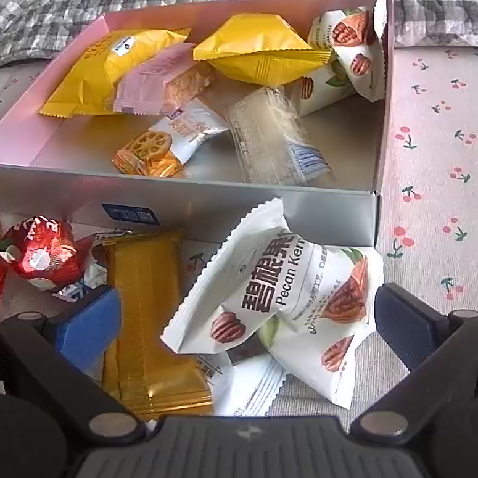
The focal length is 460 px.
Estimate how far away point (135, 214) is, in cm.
23.4
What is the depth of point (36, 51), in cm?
43.2
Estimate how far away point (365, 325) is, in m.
0.169
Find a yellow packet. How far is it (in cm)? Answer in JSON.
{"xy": [259, 49], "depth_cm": 25.0}
